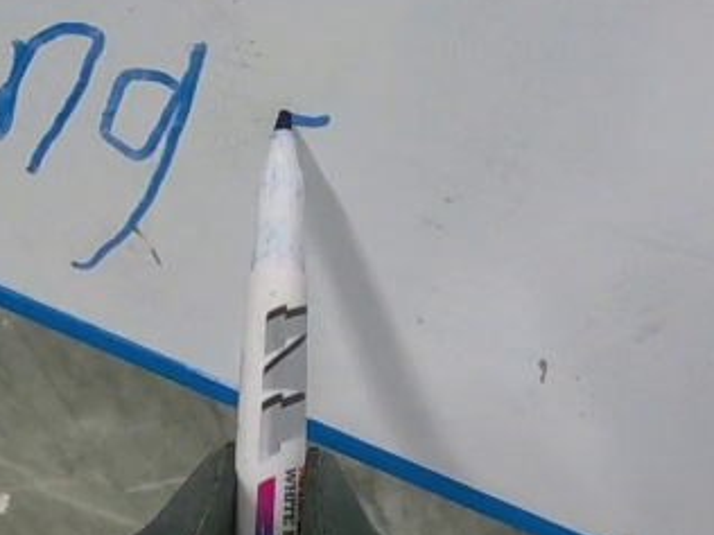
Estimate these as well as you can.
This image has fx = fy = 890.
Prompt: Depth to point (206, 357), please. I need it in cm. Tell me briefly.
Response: Point (206, 357) appears at a camera distance of 19.0 cm.

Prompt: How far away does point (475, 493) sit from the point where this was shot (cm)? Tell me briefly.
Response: Relative to the camera, point (475, 493) sits at a depth of 19.5 cm.

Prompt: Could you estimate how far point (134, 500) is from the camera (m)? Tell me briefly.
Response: The z-distance from the camera to point (134, 500) is 0.326 m.

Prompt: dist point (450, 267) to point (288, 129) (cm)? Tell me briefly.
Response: The real-world distance between point (450, 267) and point (288, 129) is approximately 4.0 cm.

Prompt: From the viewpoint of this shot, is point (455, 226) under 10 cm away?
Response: No

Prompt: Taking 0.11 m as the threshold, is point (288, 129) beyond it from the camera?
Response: Yes

